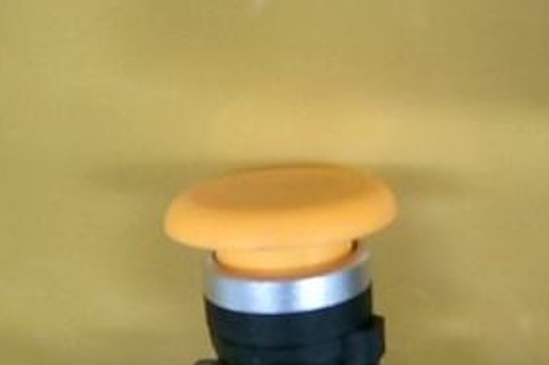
The estimate for the length of the yellow cap seen at (x=287, y=221) is 0.04 m.
The yellow cap seen at (x=287, y=221) lies at roughly 0.12 m from the camera.
